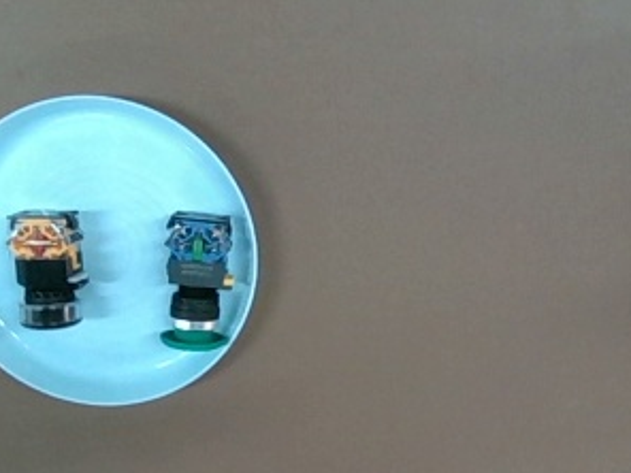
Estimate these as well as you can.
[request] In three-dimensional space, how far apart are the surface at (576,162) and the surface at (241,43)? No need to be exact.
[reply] 21 cm.
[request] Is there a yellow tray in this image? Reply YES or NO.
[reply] NO.
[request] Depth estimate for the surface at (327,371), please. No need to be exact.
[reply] 52 cm.
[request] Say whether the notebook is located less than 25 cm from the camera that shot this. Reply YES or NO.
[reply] Notebook not found.
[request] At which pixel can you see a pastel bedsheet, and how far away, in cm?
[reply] Not in the image.
